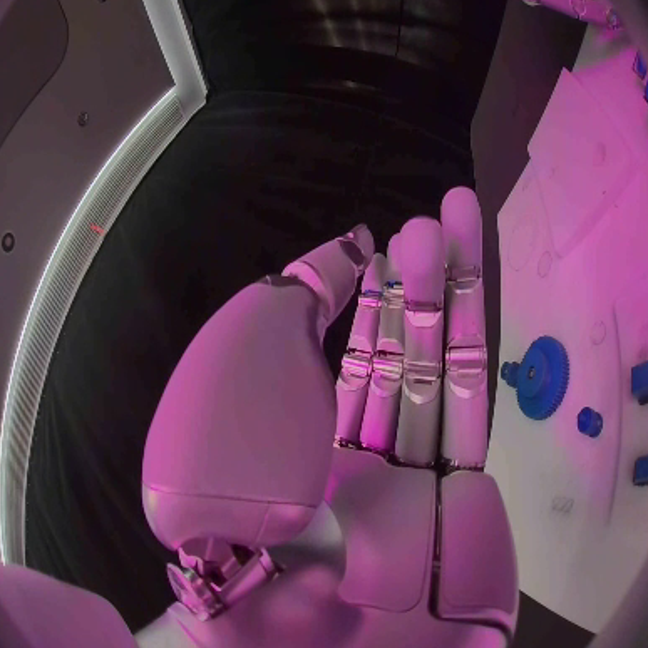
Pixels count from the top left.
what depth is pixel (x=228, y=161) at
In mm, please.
1035 mm
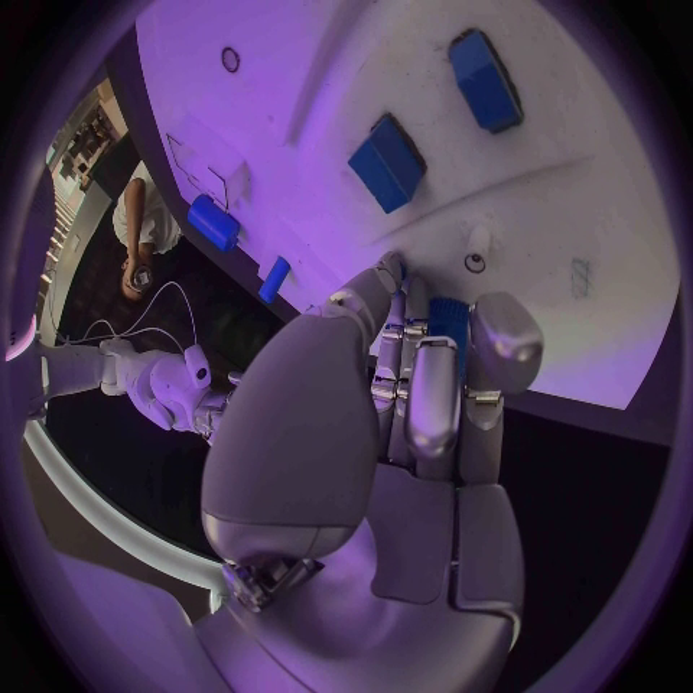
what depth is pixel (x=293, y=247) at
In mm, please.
158 mm
